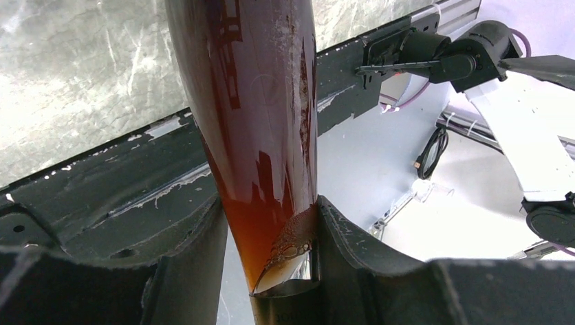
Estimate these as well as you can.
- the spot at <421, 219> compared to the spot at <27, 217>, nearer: the spot at <27, 217>
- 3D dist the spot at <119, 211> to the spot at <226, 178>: 21 cm
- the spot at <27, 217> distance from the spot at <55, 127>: 7 cm
